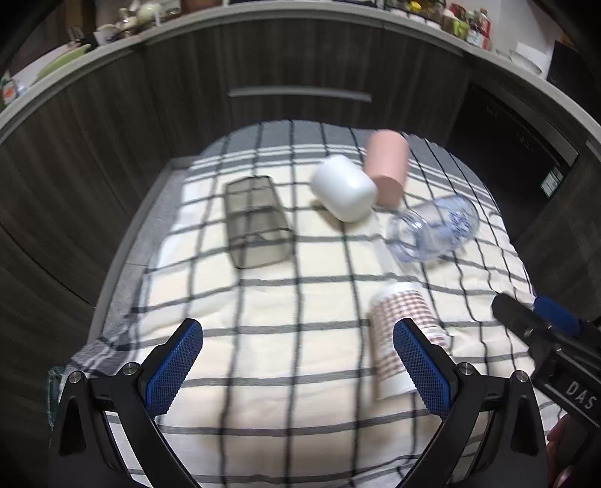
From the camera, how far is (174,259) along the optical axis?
253mm

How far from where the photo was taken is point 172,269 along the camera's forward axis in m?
0.245

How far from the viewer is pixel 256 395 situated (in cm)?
17.7

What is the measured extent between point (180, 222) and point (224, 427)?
25.6 centimetres

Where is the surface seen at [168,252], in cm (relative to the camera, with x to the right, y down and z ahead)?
(-16.4, -0.2, 25.9)

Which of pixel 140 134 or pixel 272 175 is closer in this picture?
pixel 272 175

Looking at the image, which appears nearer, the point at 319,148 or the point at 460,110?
the point at 319,148

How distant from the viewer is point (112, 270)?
692mm

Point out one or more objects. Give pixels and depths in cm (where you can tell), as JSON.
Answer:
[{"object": "pink cup", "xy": [387, 165], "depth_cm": 27.6}, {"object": "countertop", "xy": [67, 73]}, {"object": "white cup", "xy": [344, 188], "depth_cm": 25.0}, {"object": "grey handle", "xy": [301, 93], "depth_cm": 77.1}, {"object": "smoky grey square cup", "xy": [255, 222], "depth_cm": 28.3}, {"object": "checked cloth", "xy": [301, 300], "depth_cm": 23.2}]

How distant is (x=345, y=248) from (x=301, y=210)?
7.9 cm

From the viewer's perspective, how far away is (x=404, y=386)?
139mm

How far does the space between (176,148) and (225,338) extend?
3.780 ft

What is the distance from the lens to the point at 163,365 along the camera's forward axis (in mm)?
68

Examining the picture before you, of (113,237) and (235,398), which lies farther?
(113,237)

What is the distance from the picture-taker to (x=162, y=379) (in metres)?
0.065

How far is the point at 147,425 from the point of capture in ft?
0.130

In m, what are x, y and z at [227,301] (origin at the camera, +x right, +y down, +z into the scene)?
(-0.073, 0.049, 0.227)

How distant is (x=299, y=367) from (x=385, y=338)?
0.267ft
